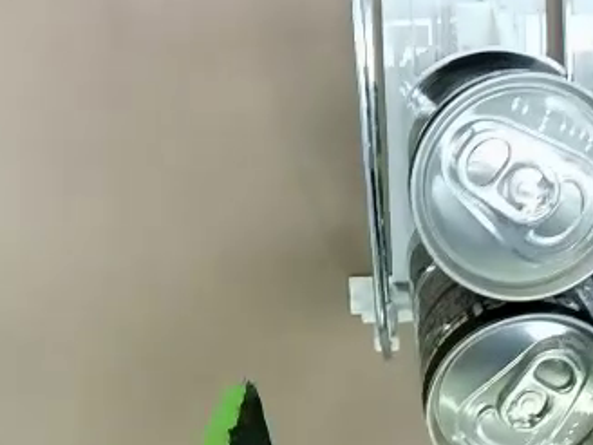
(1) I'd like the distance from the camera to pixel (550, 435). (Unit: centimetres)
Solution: Depth: 15.3 centimetres.
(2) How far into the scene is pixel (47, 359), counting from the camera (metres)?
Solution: I'd say 0.316 metres.
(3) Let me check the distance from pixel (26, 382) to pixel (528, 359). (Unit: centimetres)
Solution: They're about 27.1 centimetres apart.
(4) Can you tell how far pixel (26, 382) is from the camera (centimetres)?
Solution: The camera is 32.3 centimetres from pixel (26, 382).
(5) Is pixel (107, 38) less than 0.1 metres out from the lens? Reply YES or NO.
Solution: NO
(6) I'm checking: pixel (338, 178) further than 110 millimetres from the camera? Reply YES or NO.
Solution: YES
